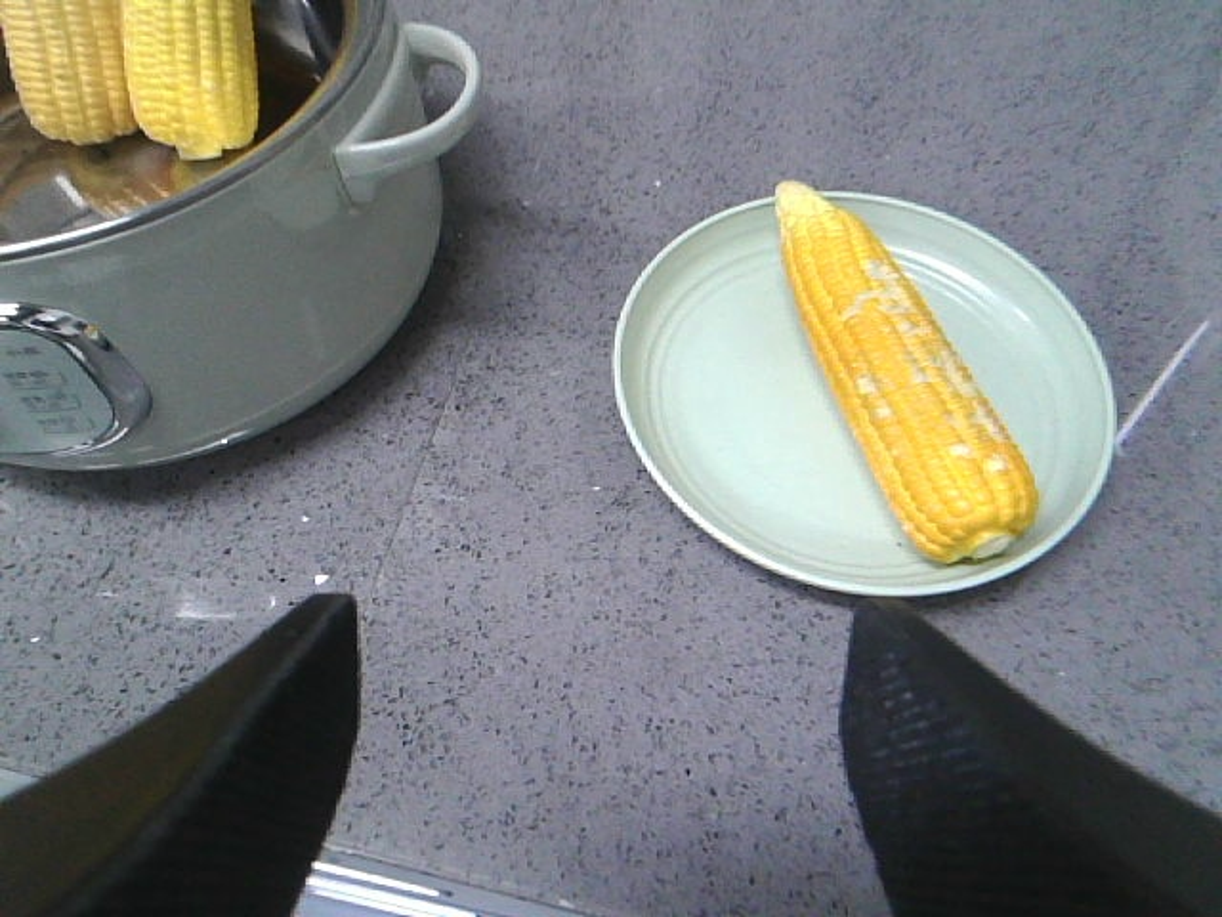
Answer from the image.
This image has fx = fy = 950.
Which way across the photo must the pot at (188, 304) be dragged so that it reaches the green plate at (728, 409)? Answer right or left.
Answer: Right
To get to the corn, must the pot at (188, 304) move right or left in the picture?
Answer: Right
Answer down or up: on screen, which way is the corn from the pot at (188, 304)?
Answer: Down
Is the corn too wide for fingers limited to a 0.03 metres opening?
Answer: Yes
